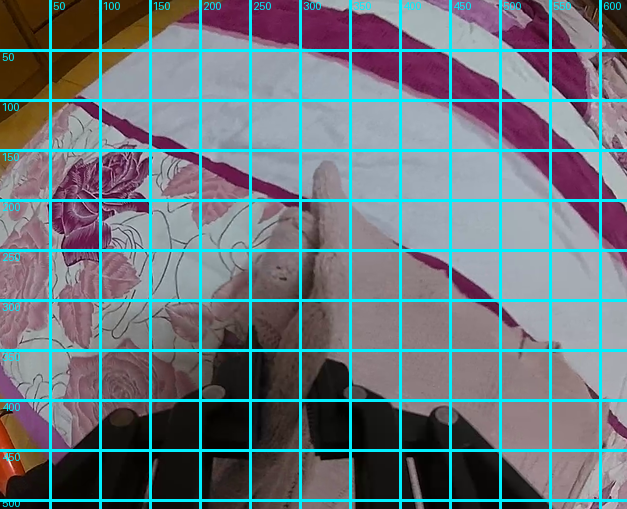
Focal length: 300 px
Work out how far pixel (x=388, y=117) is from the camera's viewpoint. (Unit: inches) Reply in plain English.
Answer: Its depth is about 10.6 inches.
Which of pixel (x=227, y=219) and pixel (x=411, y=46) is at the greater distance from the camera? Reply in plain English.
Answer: My answer is pixel (x=411, y=46).
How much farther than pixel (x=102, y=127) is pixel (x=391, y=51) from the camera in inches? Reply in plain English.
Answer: Roughly 3.5 inches.
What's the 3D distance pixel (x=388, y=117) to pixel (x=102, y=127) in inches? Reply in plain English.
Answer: Close to 11.7 inches.
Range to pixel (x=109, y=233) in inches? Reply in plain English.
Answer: Its depth is about 7.8 inches.
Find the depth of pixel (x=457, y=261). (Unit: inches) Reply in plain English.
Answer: I'd say 9.0 inches.
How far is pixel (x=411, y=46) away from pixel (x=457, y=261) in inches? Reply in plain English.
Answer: About 13.0 inches apart.
